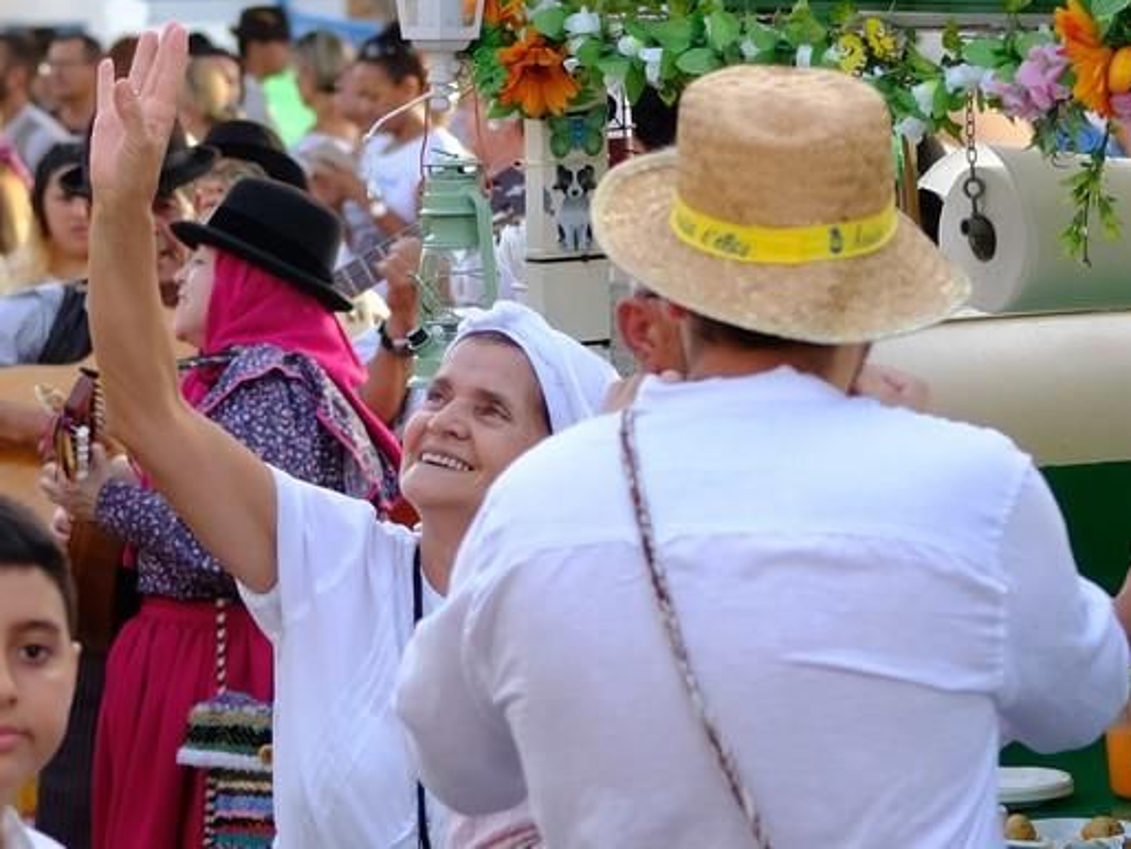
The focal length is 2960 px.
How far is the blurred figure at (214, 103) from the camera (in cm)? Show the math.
Edges: (202, 54), (202, 141)
Actual size: about 35.6 cm
Apparent size = 141 - 54 = 87 px
Depth = focal length * actual size / apparent size = 2960 * 35.6 / 87 = 1211.2 cm
